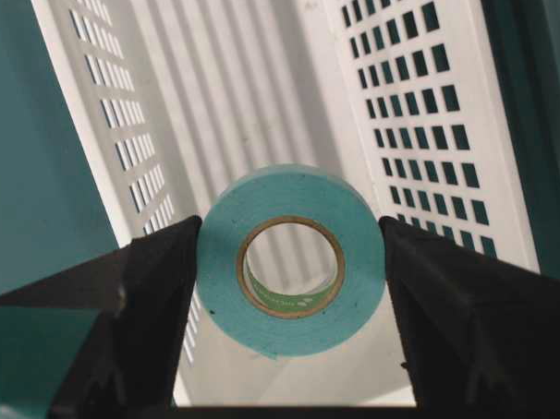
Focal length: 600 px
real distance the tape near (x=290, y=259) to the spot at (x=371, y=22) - 0.133 metres
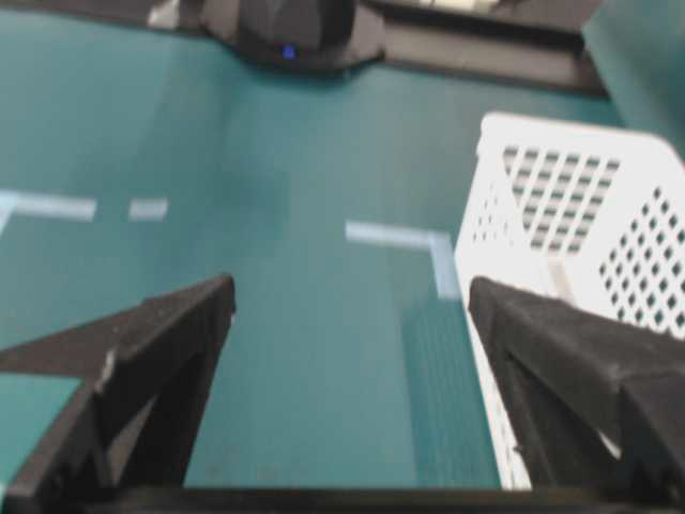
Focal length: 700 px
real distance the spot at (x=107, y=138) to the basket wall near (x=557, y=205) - 0.373 metres
